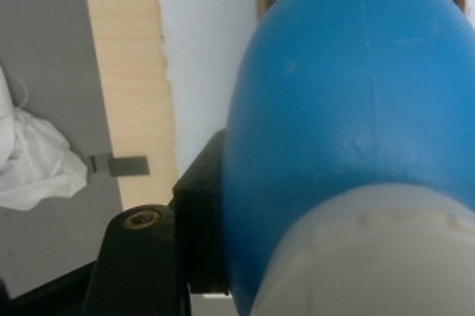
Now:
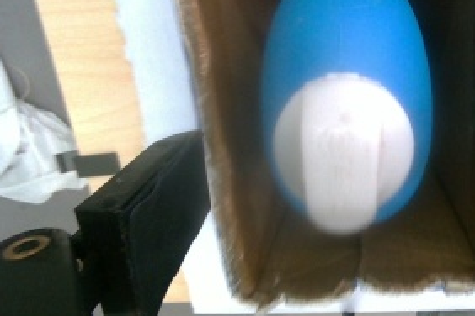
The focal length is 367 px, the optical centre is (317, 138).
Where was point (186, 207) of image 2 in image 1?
on the gripper
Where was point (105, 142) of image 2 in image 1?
[137, 147]
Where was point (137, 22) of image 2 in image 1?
[178, 51]
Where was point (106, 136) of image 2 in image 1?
[139, 142]
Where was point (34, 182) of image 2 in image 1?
[23, 188]
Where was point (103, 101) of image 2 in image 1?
[140, 113]
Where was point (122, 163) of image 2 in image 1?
[150, 166]
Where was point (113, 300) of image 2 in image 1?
on the gripper
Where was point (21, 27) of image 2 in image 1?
[25, 39]
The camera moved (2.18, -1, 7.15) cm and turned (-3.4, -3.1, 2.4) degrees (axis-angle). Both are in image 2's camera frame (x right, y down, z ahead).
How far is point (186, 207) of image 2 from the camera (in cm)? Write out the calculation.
Same point in image 1: it moves with the camera, so can't triangulate
Depth ≈ 8.8 cm
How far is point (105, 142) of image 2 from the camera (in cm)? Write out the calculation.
Same point in image 1: (137, 147)
Lens distortion: small
Without the rotation = (137, 147) rotated by (3.4, 3.1, -2.4) degrees = (161, 132)
Parallax in x = 161 − 105 = 56 px
Pixels from centre = 161 − 317 = -156 px
Depth = (focal length × move right − pixels from centre × move ahead) / parallax = (367 × 2.18 − (-156) × 7.15) / 56 = (800.06 − (-1115.4)) / 56 = 1915.46 / 56 = 34.2 cm
